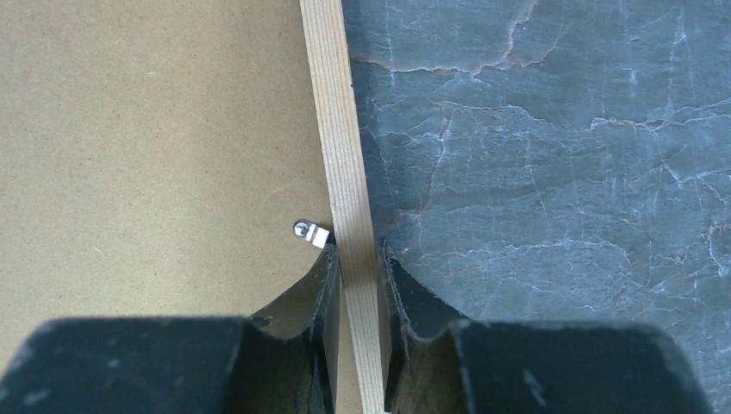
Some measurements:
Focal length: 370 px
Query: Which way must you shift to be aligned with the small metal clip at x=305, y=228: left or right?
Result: left
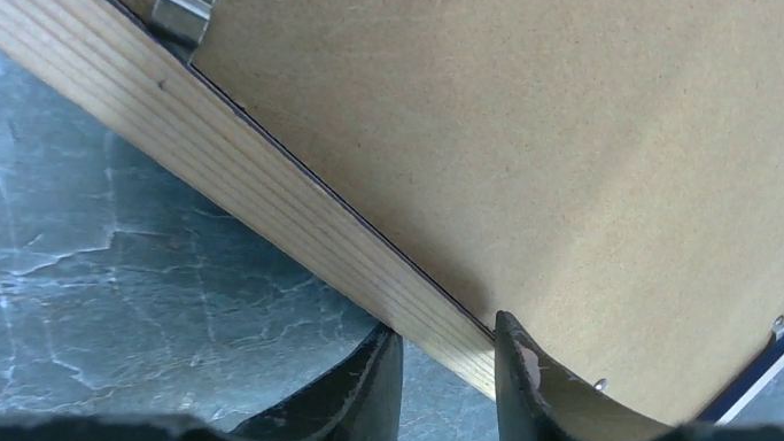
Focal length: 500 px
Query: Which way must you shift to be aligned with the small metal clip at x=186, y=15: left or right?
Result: left
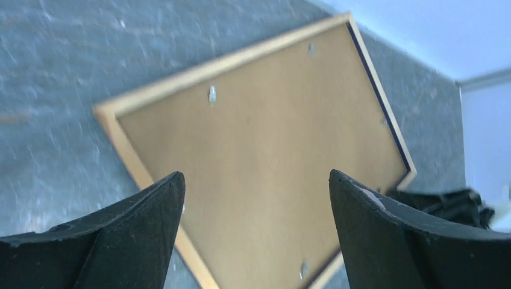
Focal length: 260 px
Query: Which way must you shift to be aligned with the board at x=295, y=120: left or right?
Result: right
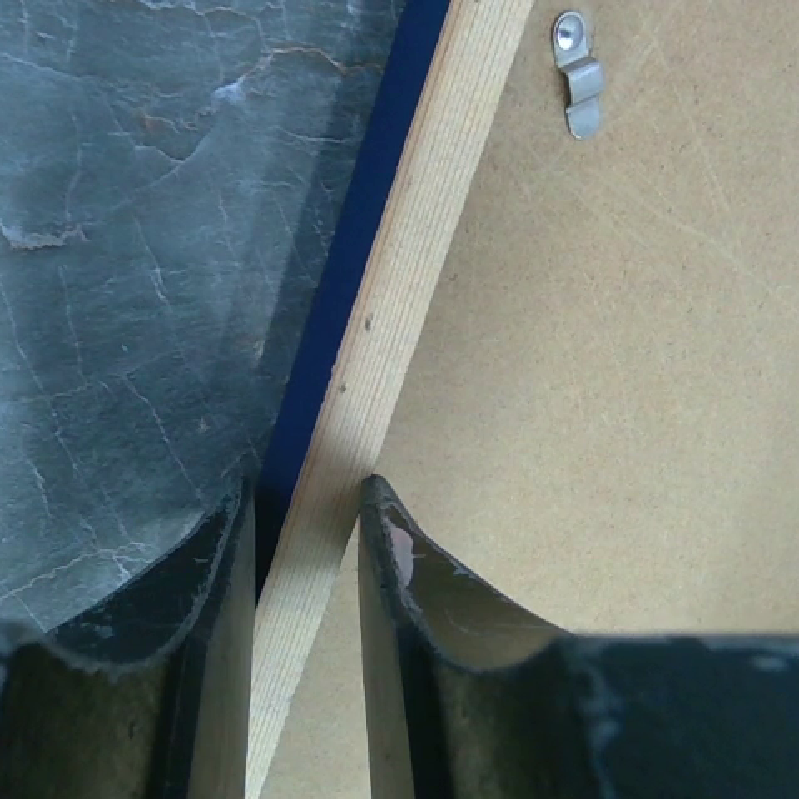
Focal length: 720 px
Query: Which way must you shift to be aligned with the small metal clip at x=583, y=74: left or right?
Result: right
